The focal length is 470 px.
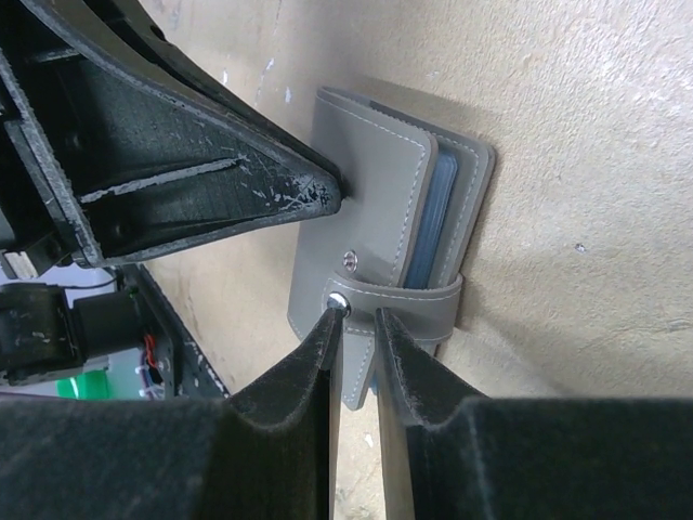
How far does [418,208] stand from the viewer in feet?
0.455

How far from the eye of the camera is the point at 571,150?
11.8 cm

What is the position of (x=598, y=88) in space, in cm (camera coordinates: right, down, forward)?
(6.0, -4.1, 11.0)

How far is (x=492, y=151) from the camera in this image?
0.441ft

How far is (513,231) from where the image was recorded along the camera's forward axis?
0.443 feet

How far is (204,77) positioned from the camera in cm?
15.9

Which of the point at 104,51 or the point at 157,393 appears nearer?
the point at 104,51

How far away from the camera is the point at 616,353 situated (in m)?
0.116

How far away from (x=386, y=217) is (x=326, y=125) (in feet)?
0.159

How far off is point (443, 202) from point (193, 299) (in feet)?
0.991

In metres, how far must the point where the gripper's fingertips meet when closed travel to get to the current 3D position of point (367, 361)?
0.025

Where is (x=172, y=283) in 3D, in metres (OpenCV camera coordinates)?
(-0.158, 0.021, 0.432)

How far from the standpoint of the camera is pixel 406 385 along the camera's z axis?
8.3 centimetres

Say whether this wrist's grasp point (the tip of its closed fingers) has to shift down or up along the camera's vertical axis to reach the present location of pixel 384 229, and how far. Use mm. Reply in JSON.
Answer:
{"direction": "up", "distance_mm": 28}

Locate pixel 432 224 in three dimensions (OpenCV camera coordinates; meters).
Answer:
(0.026, -0.011, 0.143)

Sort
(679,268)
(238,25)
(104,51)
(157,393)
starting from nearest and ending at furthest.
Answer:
(679,268) < (104,51) < (238,25) < (157,393)

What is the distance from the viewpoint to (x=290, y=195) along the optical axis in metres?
0.154

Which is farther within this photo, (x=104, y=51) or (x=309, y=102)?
(x=309, y=102)

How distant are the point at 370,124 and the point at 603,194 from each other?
73mm

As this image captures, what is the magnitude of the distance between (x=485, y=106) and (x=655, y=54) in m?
0.045

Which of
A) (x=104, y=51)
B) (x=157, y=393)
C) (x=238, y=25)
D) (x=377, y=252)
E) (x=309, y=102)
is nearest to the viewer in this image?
(x=104, y=51)

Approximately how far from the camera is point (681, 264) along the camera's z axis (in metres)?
0.102

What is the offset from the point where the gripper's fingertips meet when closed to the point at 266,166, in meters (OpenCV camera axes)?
(-0.029, -0.047, 0.000)

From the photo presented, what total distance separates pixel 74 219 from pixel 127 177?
0.020 meters

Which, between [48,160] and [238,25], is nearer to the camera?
[48,160]

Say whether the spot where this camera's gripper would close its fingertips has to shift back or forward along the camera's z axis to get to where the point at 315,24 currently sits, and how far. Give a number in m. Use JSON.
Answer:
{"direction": "forward", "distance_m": 0.045}
